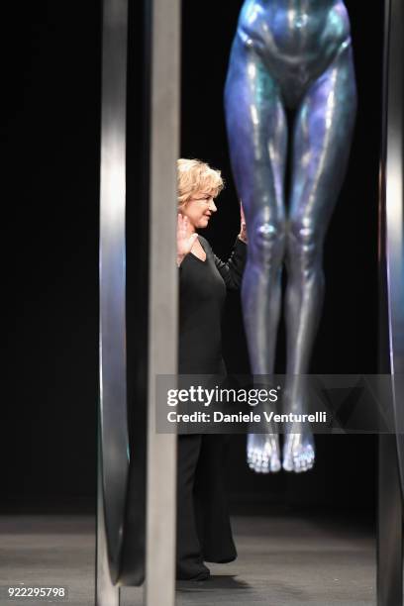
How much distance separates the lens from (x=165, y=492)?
4469mm

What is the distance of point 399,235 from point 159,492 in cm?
132

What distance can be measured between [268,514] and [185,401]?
694 centimetres

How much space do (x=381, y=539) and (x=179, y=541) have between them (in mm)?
1554

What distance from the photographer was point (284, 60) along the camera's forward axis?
520 cm

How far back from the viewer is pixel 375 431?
5.38 metres

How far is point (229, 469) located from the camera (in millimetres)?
12562

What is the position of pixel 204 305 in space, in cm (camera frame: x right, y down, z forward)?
(1, 1, 671)

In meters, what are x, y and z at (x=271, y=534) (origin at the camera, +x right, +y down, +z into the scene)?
(0.29, 0.95, 10.26)

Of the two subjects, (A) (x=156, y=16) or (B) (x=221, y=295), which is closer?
(A) (x=156, y=16)

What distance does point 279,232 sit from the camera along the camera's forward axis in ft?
16.8

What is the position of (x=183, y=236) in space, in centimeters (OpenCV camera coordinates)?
(-5, -17, 649)

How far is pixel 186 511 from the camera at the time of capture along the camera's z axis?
7.04m

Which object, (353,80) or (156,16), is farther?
(353,80)

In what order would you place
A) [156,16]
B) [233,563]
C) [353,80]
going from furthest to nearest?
[233,563] → [353,80] → [156,16]

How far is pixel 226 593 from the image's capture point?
682cm

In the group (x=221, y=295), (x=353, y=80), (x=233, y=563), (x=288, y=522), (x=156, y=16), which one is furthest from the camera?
(x=288, y=522)

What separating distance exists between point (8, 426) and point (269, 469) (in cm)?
702

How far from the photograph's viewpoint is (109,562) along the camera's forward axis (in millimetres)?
5398

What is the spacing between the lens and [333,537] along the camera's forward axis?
1020 centimetres

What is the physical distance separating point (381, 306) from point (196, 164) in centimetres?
114

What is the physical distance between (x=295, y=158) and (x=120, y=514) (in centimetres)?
89

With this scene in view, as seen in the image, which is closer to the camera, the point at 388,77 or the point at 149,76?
the point at 149,76
